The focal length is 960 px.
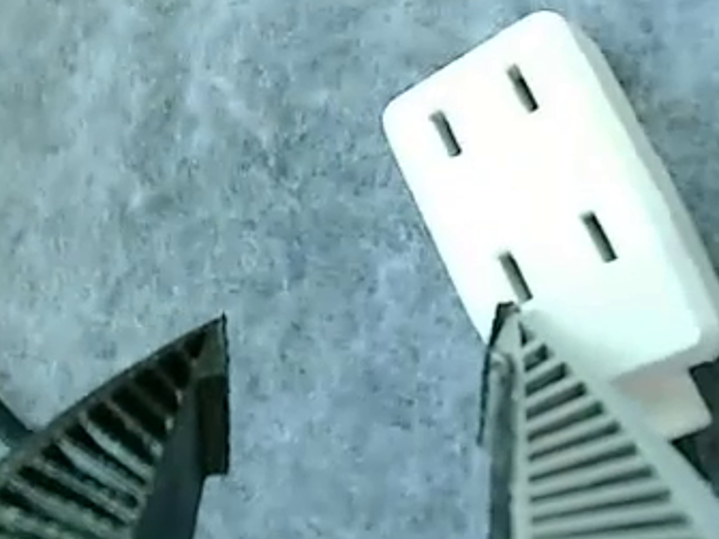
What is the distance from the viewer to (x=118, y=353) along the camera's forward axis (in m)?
0.176

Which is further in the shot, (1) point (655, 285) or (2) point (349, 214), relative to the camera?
(2) point (349, 214)

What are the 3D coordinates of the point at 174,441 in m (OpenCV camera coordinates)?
(-0.021, 0.019, 0.109)

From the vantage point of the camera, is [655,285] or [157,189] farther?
[157,189]

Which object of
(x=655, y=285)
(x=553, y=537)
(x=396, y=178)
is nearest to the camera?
(x=553, y=537)

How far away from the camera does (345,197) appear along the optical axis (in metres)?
0.154

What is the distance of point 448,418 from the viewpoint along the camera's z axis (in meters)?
0.146

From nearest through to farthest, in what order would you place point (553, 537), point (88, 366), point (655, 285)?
1. point (553, 537)
2. point (655, 285)
3. point (88, 366)

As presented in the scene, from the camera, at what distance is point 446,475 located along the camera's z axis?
0.146 m

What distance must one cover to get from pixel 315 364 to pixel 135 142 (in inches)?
2.12

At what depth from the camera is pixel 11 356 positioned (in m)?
0.188

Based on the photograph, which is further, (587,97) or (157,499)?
(587,97)

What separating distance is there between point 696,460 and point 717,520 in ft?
0.134

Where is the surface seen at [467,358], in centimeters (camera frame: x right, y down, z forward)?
(1.6, 1.3, 14.5)

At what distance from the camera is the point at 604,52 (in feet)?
0.457

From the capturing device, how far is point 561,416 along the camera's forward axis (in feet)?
0.343

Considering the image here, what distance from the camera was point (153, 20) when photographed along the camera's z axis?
17.2 cm

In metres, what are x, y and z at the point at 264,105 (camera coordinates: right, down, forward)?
(-0.016, -0.028, 0.161)

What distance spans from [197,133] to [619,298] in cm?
7.8

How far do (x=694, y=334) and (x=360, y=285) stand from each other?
0.051 m

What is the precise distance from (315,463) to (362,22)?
0.071 meters

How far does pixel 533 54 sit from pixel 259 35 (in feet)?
0.166

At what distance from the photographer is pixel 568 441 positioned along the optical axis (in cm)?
10.1
